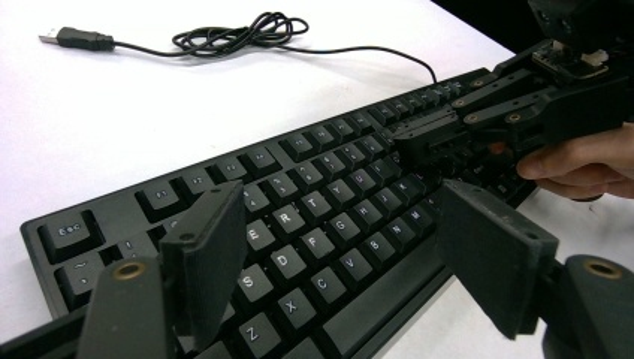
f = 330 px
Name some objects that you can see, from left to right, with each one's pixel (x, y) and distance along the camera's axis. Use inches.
1. black USB cable: [269, 29]; 12.3 in
2. black computer keyboard: [340, 238]; 6.6 in

